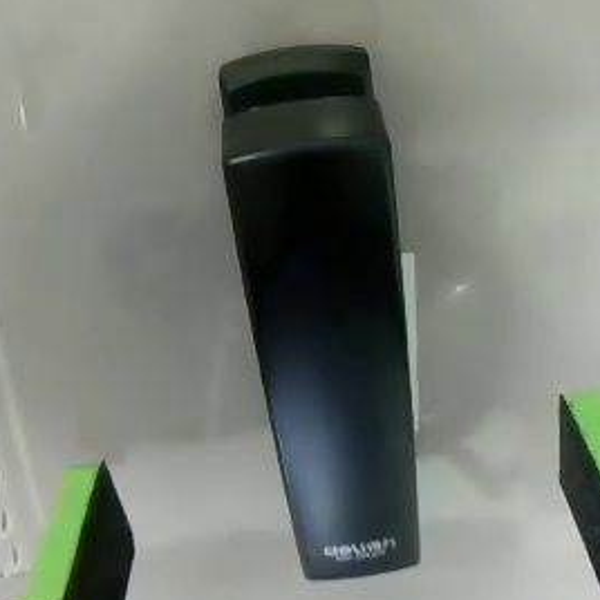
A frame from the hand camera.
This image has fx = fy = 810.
(1) Hey, how wide's the stapler? Report lengths in inches. Round it.
Solution: 1in.
(2) Please report the distance between the lens and the stapler.
A: 10in B: 6in
Solution: B
(3) Before I go further, how long is the stapler?
A: 19in B: 5in C: 2in D: 9in
Solution: B
